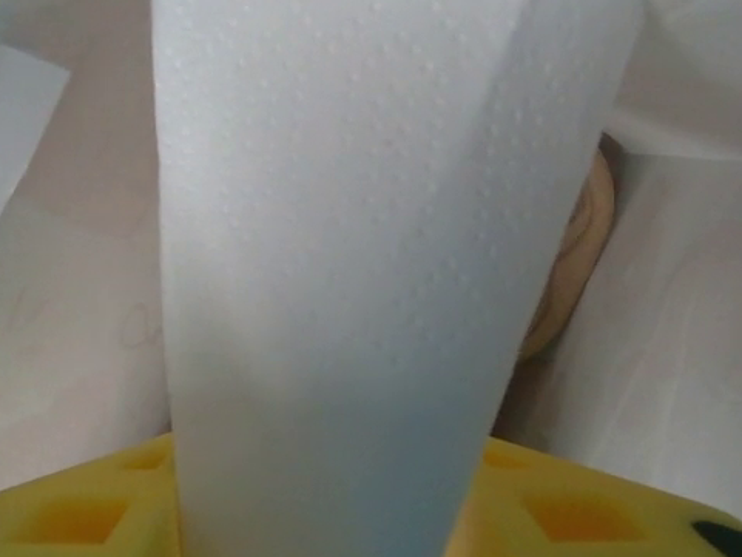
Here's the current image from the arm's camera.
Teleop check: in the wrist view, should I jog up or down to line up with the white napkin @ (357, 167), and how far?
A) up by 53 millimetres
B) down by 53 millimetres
A)
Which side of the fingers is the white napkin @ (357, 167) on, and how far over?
right by 3 millimetres
